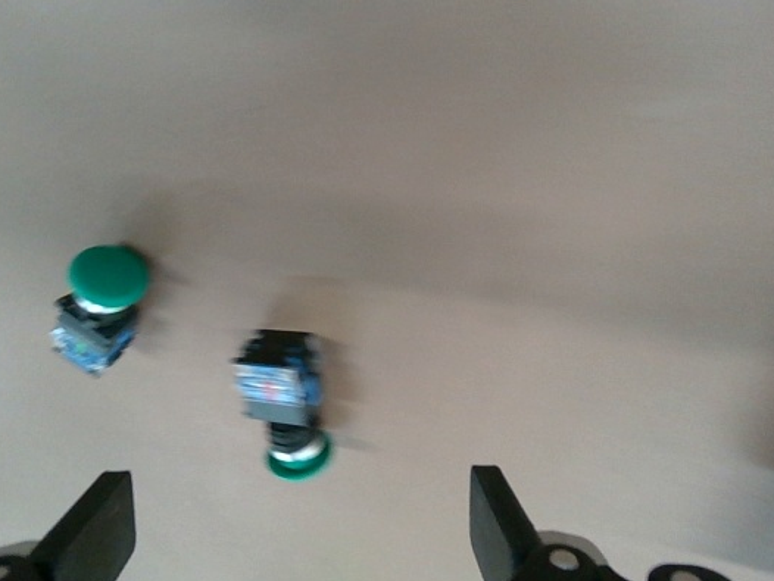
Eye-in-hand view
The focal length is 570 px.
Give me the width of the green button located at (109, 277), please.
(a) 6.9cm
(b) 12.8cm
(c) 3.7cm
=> (c) 3.7cm
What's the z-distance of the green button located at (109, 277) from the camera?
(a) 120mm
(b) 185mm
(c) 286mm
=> (c) 286mm
